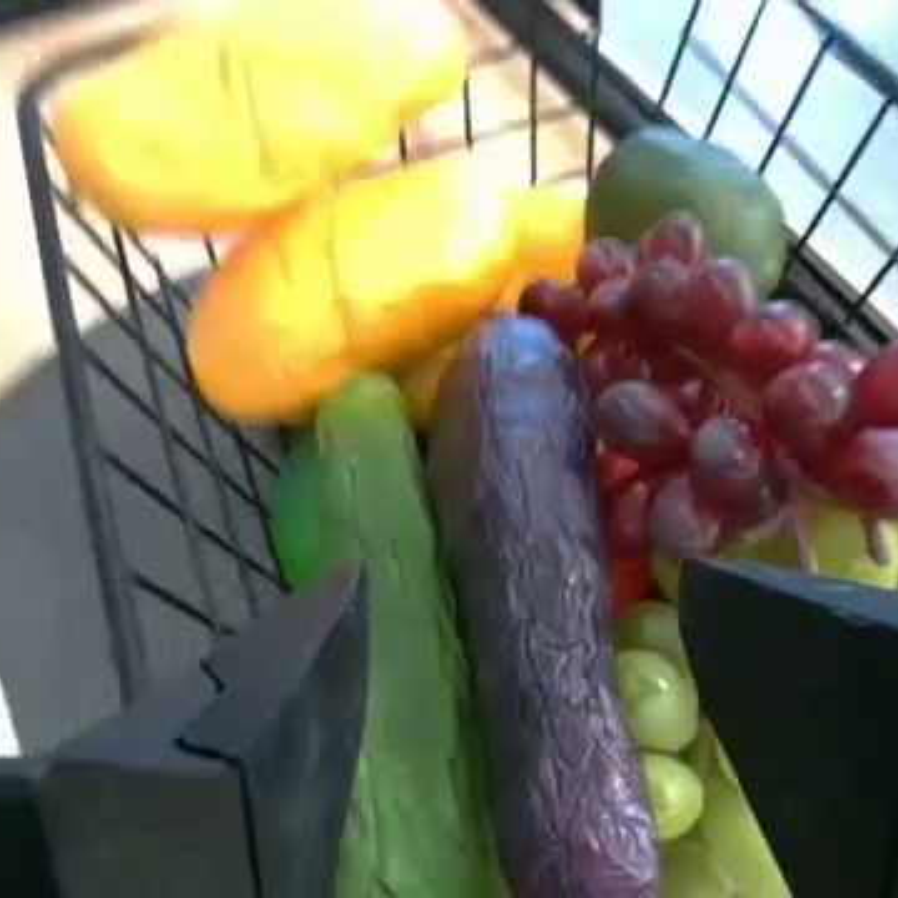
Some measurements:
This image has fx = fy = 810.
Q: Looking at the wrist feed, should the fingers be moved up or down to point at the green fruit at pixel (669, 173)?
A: Move the hand up.
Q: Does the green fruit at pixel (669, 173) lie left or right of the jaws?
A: From what I can see, right.
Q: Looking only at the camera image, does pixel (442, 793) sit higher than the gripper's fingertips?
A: No.
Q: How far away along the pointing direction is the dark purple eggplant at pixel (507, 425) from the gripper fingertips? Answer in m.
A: Looks like 0.079 m.
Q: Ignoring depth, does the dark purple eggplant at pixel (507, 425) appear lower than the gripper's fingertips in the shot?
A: No.
